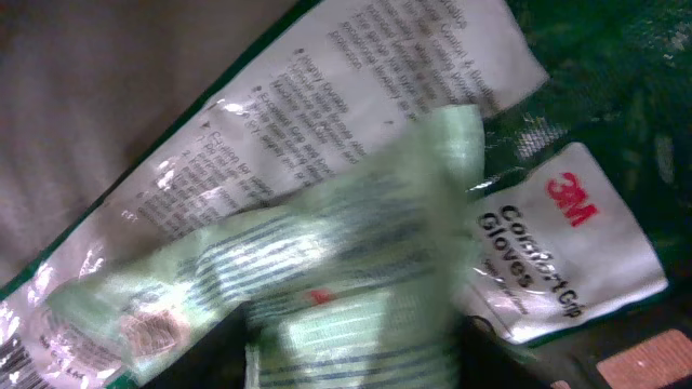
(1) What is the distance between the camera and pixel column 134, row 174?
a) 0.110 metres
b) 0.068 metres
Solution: a
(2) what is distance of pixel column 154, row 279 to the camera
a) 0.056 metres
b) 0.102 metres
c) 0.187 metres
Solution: b
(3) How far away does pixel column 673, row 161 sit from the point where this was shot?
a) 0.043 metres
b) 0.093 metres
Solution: b
